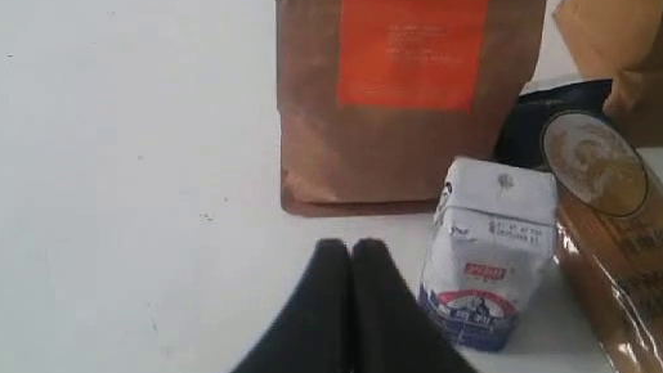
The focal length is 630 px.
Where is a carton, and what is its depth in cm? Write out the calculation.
Location: (489, 255)
Endpoints: (430, 242), (544, 268)
Size in pixels = sqrt((544 - 430)**2 + (268 - 242)**2) = 117 px
Actual size ~ 4.8 cm
Distance from the camera = focal length * actual size / size in pixels = 630 * 4.8 / 117 = 25.8 cm
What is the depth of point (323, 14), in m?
0.283
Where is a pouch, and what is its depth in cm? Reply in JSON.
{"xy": [408, 70], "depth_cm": 29.7}
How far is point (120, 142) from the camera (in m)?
0.407
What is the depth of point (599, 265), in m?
0.330
